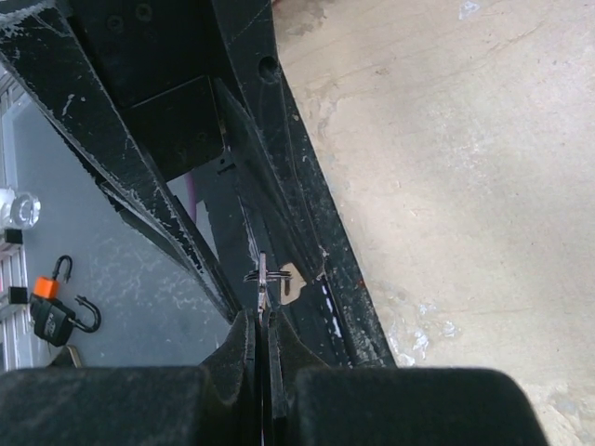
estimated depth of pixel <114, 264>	21.1 inches
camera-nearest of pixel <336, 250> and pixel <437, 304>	pixel <437, 304>
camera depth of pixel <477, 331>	12.9 inches
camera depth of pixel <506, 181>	13.2 inches
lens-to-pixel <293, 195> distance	6.0 inches
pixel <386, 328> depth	14.2 inches
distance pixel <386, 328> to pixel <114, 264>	14.7 inches
